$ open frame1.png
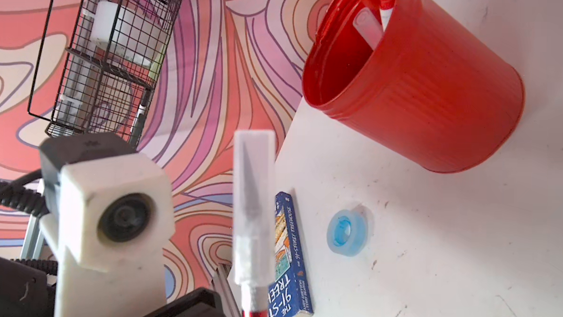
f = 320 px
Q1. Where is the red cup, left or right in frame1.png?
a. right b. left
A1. a

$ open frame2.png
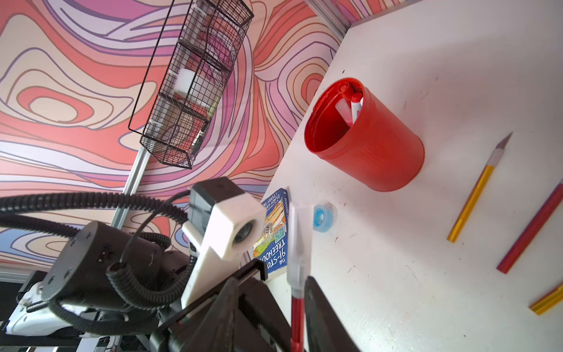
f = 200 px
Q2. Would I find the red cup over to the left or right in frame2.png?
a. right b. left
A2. a

